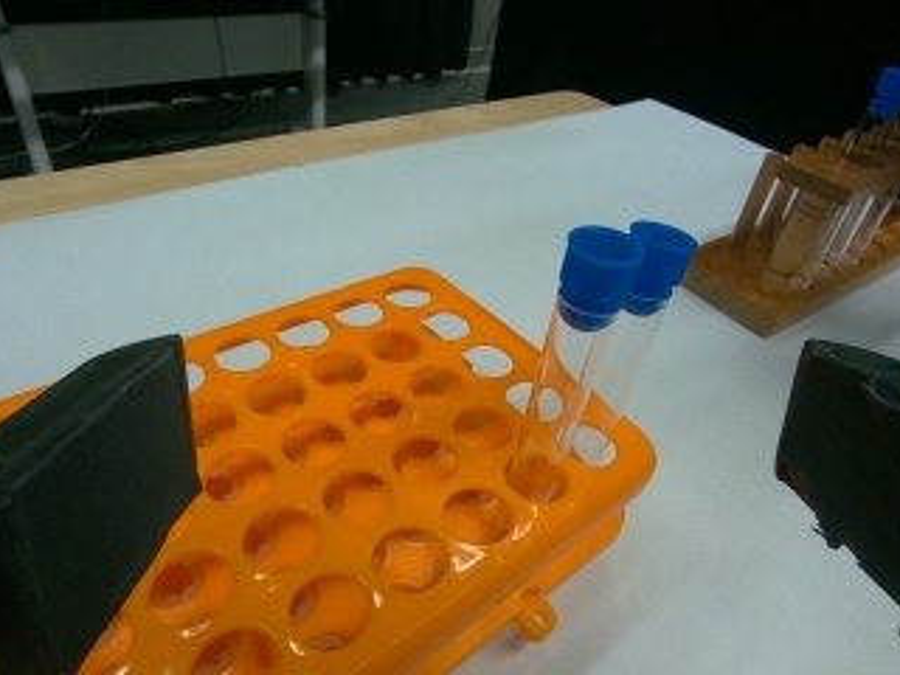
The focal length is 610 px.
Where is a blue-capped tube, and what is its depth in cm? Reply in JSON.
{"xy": [603, 257], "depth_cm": 12.8}
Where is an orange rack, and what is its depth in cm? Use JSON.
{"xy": [358, 555], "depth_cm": 14.7}
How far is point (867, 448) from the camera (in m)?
0.073
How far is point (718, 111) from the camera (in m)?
1.048
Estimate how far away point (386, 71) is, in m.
2.392
